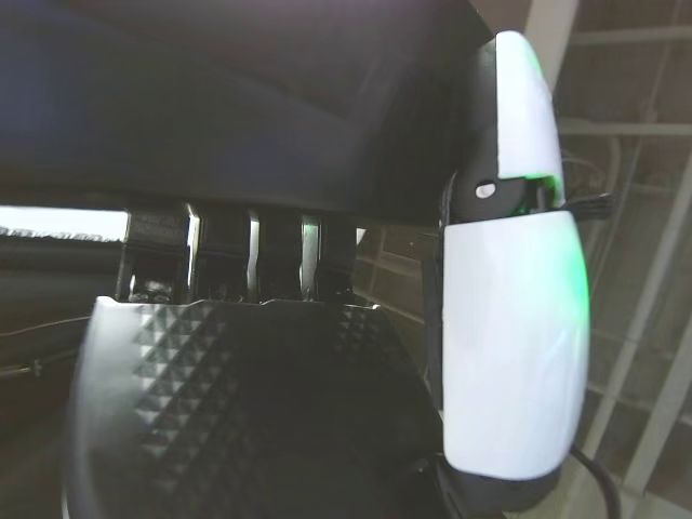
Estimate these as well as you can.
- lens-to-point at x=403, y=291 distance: 2.9m
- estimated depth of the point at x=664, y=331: 1.8m
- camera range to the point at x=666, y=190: 1.8m
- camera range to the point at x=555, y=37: 1.6m
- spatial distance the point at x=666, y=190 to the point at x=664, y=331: 0.7m
